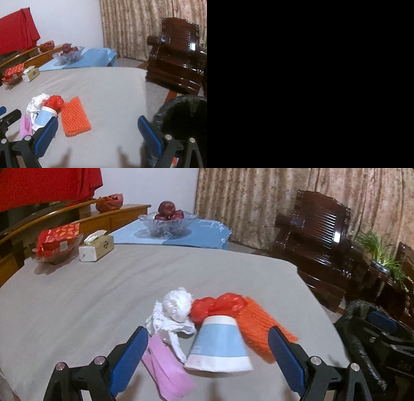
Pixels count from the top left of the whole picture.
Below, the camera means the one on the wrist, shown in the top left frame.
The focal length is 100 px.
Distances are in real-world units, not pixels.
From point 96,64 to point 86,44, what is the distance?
1.734 meters

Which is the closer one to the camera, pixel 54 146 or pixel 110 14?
pixel 54 146

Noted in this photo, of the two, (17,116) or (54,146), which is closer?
(17,116)

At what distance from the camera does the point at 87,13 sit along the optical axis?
186.8 cm

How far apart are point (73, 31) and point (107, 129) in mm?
2080

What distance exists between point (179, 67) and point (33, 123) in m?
1.291

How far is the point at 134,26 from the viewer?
178.4 centimetres

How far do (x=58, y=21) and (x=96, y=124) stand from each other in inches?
77.96

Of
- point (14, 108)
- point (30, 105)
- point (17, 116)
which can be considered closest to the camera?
point (17, 116)

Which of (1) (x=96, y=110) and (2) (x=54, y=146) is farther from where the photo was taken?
(1) (x=96, y=110)

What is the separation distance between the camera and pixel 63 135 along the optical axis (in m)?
0.208

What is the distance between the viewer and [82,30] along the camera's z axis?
76.67 inches

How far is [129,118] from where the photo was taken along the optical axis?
0.239 m

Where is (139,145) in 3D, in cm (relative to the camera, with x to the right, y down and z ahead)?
(7.8, 12.8, 16.8)

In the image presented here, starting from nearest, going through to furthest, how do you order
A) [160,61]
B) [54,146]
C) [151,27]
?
[54,146]
[160,61]
[151,27]

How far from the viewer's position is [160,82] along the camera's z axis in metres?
1.235

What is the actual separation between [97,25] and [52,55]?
5.032 ft

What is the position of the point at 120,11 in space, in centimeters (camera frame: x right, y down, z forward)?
(39.7, -166.2, 178.6)

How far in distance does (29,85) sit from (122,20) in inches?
86.56

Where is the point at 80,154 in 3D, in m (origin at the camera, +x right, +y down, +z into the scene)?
(-0.046, 0.146, 0.164)

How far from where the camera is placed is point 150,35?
3.418ft

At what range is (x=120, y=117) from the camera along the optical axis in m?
0.244

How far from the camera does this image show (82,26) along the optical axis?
190.8cm
